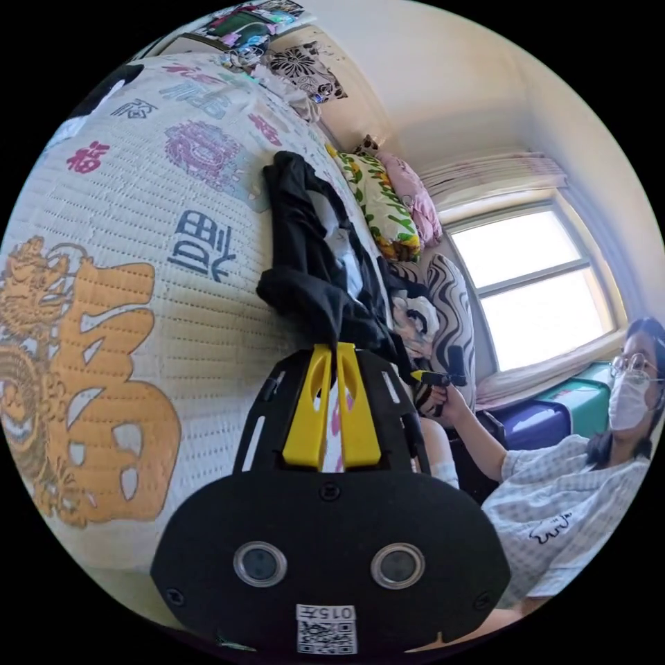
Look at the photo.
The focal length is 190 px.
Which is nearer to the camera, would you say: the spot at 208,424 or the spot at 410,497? spot at 410,497
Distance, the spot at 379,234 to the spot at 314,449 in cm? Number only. 125.0
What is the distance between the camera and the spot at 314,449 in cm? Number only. 6.3
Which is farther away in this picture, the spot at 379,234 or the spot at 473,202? spot at 473,202
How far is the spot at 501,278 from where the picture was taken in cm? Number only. 135.6
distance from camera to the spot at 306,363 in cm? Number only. 10.4
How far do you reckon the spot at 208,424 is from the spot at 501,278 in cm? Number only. 214.3
